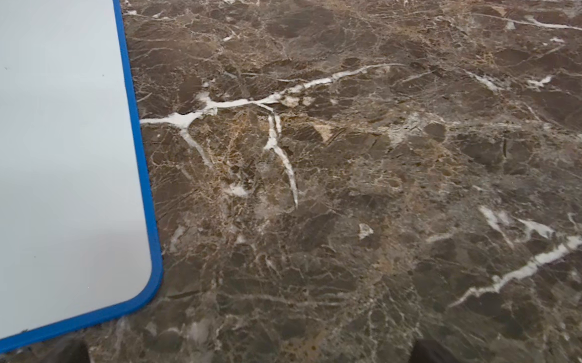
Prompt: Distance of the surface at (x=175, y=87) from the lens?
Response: The camera's distance to the surface at (x=175, y=87) comes out to 25.2 cm.

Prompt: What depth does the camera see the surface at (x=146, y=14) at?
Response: Along the camera's viewing axis, the surface at (x=146, y=14) is 29.0 cm out.

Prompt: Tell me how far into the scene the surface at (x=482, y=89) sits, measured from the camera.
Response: The camera depth at the surface at (x=482, y=89) is 30.0 cm.

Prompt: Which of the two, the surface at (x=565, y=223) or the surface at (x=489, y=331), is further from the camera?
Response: Between the surface at (x=565, y=223) and the surface at (x=489, y=331), the greater distance from the camera belongs to the surface at (x=565, y=223).

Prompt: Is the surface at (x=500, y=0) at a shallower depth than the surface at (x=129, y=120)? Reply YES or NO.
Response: NO

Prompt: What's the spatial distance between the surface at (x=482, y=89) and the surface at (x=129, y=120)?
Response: Straight-line distance, the surface at (x=482, y=89) to the surface at (x=129, y=120): 28.2 cm.

